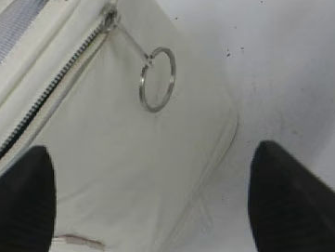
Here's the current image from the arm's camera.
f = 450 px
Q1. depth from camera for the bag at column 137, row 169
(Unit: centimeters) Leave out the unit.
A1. 24.7

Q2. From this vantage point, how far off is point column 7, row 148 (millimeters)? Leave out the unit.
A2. 190

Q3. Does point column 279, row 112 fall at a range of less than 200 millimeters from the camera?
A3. No.

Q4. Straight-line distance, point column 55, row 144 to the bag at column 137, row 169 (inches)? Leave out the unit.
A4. 2.4

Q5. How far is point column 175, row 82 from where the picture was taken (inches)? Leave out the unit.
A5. 9.9

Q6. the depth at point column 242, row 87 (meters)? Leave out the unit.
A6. 0.326

